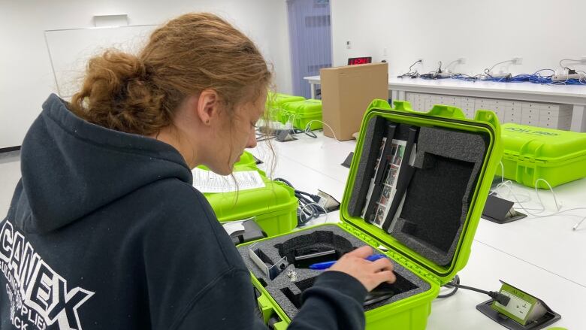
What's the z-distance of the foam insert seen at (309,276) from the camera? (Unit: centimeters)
99.8 cm
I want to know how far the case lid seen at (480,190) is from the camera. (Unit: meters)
0.915 m
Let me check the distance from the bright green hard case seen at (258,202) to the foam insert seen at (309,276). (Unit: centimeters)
33.9 cm
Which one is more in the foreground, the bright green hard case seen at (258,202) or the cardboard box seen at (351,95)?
the bright green hard case
